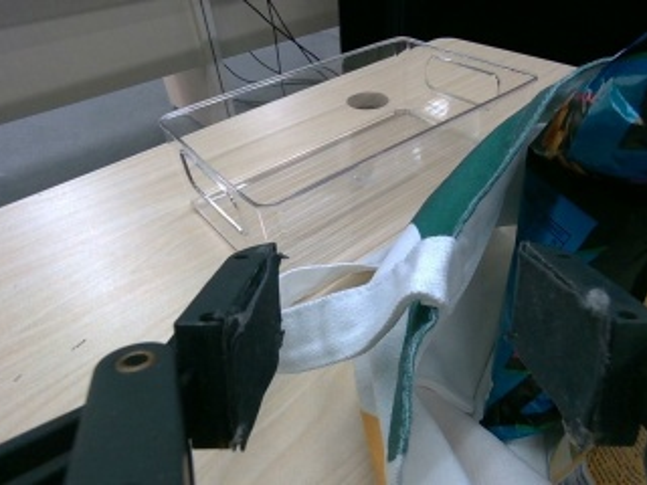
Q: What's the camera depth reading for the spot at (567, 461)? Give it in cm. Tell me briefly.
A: It's roughly 16.4 cm from the lens.
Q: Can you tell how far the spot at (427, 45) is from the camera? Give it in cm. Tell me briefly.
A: Somewhere near 41.5 cm.
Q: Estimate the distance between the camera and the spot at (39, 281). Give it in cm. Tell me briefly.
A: Depth: 32.2 cm.
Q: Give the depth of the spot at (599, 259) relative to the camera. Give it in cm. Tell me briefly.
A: 13.9 cm.
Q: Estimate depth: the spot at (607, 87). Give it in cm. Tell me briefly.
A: Maybe 11.7 cm.
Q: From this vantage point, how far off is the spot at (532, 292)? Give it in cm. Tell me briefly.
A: Approximately 8.3 cm.
